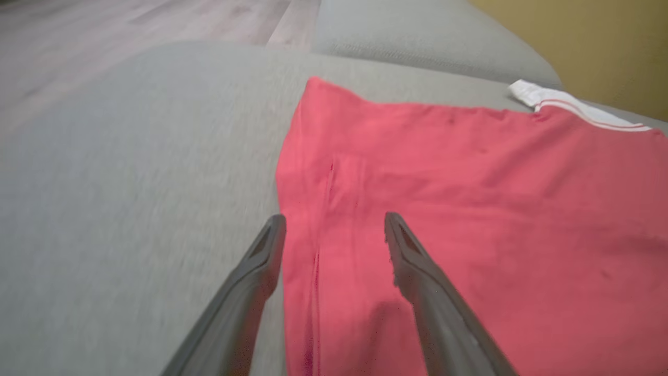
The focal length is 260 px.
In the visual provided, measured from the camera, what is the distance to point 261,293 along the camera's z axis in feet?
0.247

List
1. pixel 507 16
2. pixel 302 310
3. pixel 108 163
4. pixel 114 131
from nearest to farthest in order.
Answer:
pixel 302 310
pixel 108 163
pixel 114 131
pixel 507 16

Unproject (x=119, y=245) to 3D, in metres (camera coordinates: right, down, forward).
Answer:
(-0.109, 0.023, 0.126)

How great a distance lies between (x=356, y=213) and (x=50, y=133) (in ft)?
0.767

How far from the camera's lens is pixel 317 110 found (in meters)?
0.196

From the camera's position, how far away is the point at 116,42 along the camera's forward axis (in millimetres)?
1083

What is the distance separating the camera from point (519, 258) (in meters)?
0.142

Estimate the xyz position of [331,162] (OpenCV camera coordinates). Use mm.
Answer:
(-1, -25, 171)

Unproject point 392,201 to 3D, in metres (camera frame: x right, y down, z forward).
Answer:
(0.036, 0.001, 0.158)

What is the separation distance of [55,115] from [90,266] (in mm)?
169

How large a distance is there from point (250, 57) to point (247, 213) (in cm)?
22.8

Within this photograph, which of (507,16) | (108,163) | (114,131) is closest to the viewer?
(108,163)

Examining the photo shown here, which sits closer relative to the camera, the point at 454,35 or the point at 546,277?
the point at 546,277

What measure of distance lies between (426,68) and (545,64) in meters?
0.292

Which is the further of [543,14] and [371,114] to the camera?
[543,14]

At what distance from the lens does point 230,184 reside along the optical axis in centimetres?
15.7

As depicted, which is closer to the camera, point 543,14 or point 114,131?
point 114,131

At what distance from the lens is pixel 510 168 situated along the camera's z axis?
189mm

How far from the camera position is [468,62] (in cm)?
49.2

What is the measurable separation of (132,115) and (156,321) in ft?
0.556

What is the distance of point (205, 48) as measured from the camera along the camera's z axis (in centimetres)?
29.8

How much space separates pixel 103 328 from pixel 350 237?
0.118m

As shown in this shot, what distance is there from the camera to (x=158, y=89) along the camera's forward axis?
0.731 ft
